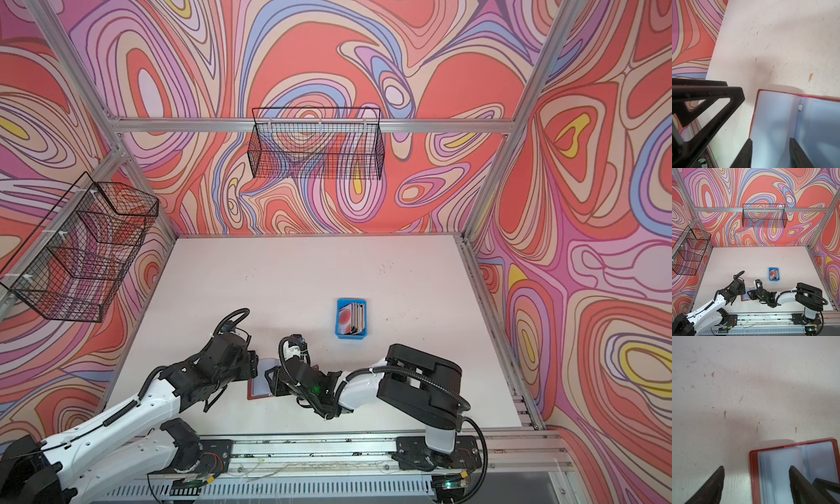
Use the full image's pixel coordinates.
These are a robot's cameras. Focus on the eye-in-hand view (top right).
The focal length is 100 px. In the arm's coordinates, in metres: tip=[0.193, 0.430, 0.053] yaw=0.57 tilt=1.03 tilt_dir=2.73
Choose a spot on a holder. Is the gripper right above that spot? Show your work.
Holder: pixel (839, 129)
Going straight down, the gripper lands at: (778, 141)
Error right in the image ≈ 0.056 m
Error up in the image ≈ 0.013 m
Image right, in the arm's axes = (cos(yaw), sin(yaw)) = (cos(0.57), sin(0.57)) = (0.842, 0.540)
Image up, in the arm's axes = (-sin(yaw), cos(yaw)) = (-0.540, 0.842)
Move = error right × image right + error up × image up = 0.056 × (0.842, 0.540) + 0.013 × (-0.540, 0.842) = (0.040, 0.041) m
New position = tip + move = (0.193, 0.430) + (0.040, 0.041) = (0.233, 0.471) m
Length of the move = √(0.040² + 0.041²) = 0.057 m
Lined up (within 0.02 m)? 0.057 ≥ 0.02, so no
